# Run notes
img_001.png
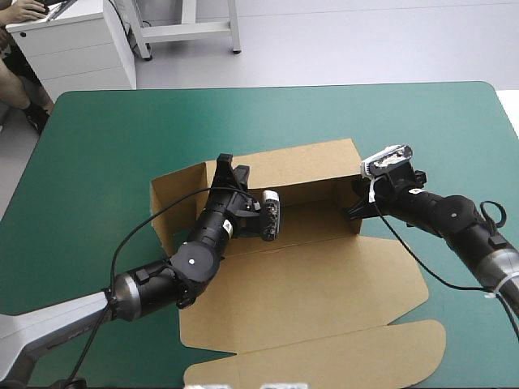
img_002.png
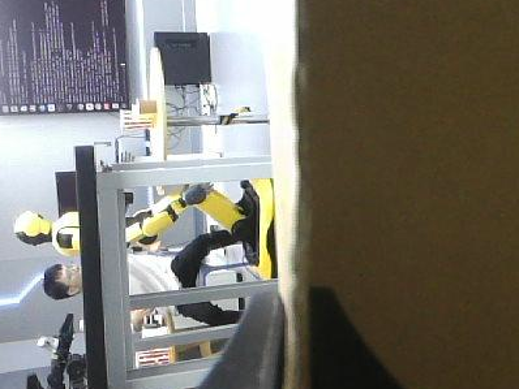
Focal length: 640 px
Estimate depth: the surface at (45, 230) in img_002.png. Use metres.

approx. 3.25 meters

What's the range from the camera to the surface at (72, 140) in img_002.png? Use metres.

approx. 4.99 meters

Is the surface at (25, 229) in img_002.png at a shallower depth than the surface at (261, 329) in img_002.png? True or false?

false

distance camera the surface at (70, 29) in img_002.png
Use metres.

approx. 4.85 meters

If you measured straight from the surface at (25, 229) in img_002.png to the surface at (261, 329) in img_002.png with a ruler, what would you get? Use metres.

approx. 3.33 meters

